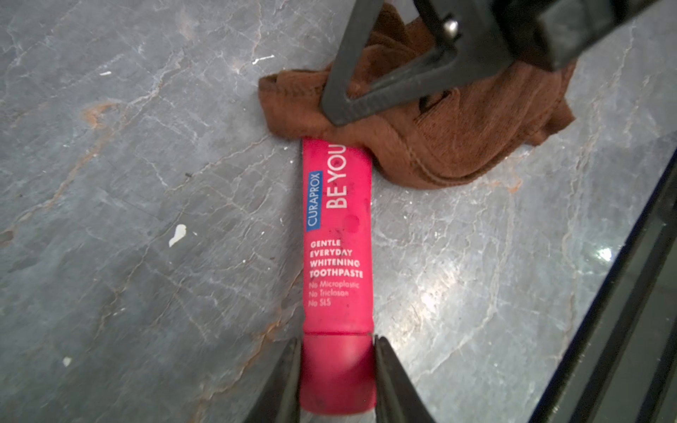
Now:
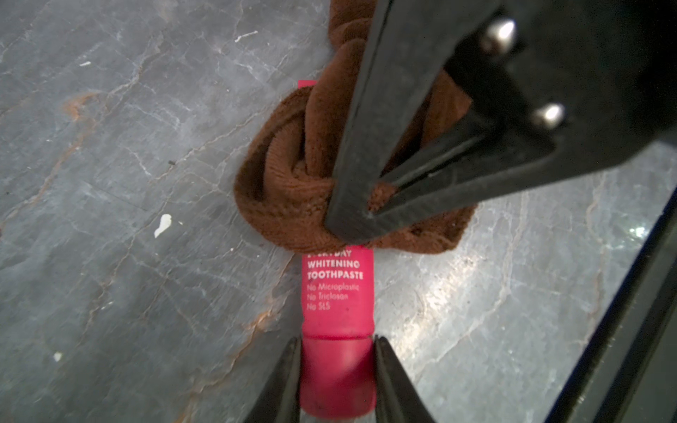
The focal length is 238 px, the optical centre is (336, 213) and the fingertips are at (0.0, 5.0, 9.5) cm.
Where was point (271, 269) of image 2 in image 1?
[281, 281]
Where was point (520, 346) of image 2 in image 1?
[504, 360]
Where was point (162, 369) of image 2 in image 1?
[172, 376]
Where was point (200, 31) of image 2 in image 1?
[219, 51]
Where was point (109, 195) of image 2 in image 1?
[125, 203]
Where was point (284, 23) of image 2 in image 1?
[299, 50]
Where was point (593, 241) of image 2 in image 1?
[568, 267]
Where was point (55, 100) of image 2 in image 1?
[74, 107]
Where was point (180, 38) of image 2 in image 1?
[199, 56]
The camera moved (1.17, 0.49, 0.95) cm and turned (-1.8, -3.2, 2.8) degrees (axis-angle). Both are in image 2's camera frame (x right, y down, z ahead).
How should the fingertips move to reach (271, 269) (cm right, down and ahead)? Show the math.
Same point in image 1: (281, 281)
Lens distortion: small
Without the rotation = (281, 281) rotated by (1.8, 3.2, -2.8) degrees = (298, 275)
Parallax in x = 298 - 271 = 27 px
Pixels from centre = 298 - 336 = -38 px
Depth = (focal length * move right - pixels from centre * move ahead) / parallax = (238 * 1.17 - (-38) * 0.95) / 27 = (278.46 - (-36.1)) / 27 = 314.56 / 27 = 11.7 cm
Right of the camera = (x - centre x) * depth / focal length = (271 - 336) * 11.7 / 238 = -3.2 cm
Down from the camera = (y - centre y) * depth / focal length = (269 - 213) * 11.7 / 238 = 2.8 cm
From the fingertips = (right, down, depth) - fingertips = (-3.2, 2.8, 11.7) - (0.0, 5.0, 9.5) = (-3.2, -2.2, 2.2) cm
Is that point where the fingertips would close? no
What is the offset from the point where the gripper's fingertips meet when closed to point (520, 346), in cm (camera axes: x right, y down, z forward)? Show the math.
Same point in image 1: (504, 360)
Lens distortion: small
Without the rotation = (504, 360) rotated by (1.8, 3.2, -2.8) degrees = (528, 347)
Parallax in x = 528 - 520 = 8 px, too small to triangulate
Estimated depth ≈ 11.6 cm
Right of the camera ≈ 9.1 cm
Down from the camera ≈ 6.1 cm
From the fingertips = (right, down, depth) - fingertips = (9.1, 6.1, 11.6) - (0.0, 5.0, 9.5) = (9.1, 1.1, 2.1) cm
Is that point where the fingertips would close? no
